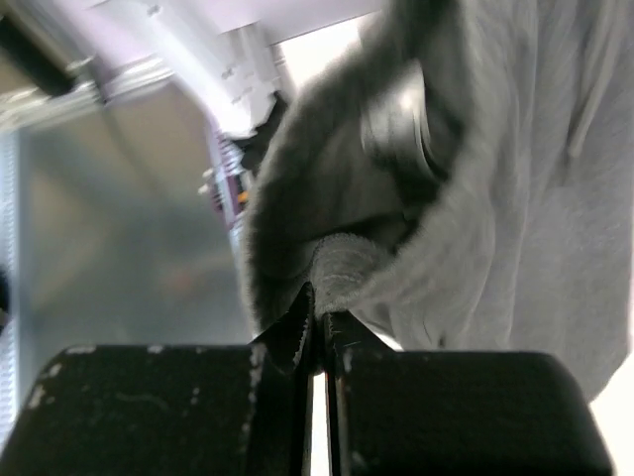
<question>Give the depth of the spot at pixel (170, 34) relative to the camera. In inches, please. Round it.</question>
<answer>Approx. 14 in</answer>
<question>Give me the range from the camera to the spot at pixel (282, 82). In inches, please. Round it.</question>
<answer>Approx. 26 in</answer>
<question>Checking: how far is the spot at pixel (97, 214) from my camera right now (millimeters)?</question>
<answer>Approx. 636 mm</answer>
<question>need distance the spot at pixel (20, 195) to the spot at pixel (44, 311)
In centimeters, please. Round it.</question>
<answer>Approx. 22 cm</answer>
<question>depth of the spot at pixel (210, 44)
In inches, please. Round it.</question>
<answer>Approx. 15 in</answer>
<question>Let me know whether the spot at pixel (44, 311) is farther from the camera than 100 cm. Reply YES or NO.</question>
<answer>NO</answer>
